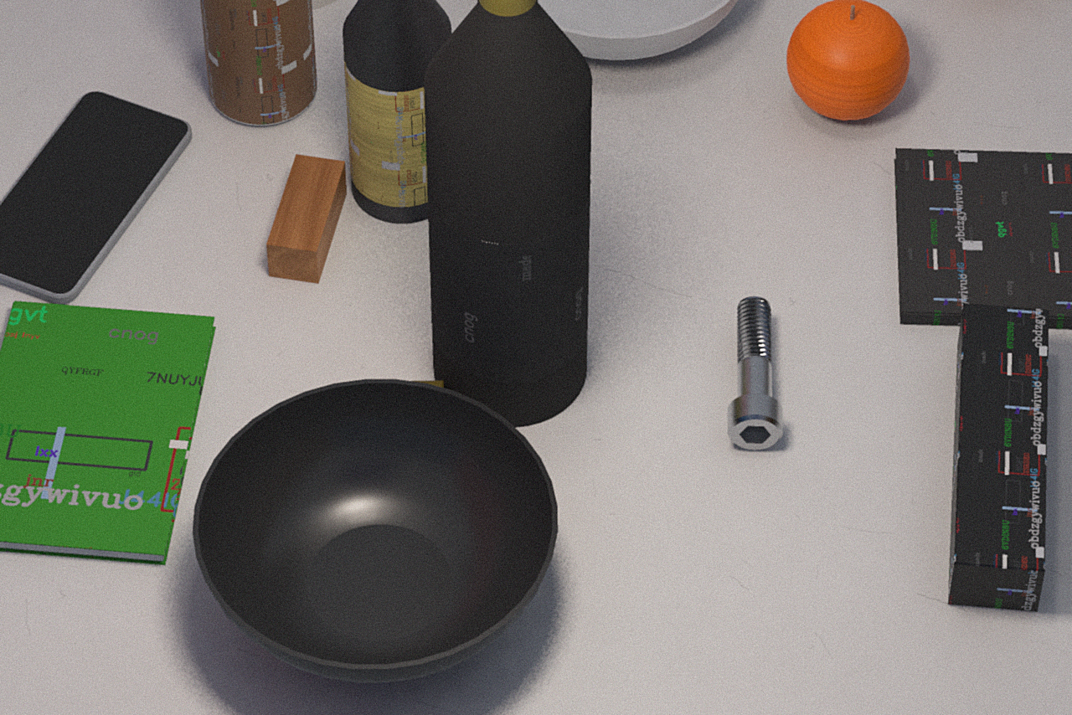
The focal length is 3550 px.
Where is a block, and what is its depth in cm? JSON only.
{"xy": [306, 218], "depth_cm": 206.3}
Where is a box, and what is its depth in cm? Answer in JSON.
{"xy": [999, 459], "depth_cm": 193.7}
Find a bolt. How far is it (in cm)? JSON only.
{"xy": [755, 380], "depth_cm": 198.9}
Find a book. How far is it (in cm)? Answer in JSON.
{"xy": [97, 428], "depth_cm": 198.6}
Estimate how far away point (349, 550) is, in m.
1.94
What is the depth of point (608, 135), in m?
2.15
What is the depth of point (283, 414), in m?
1.94
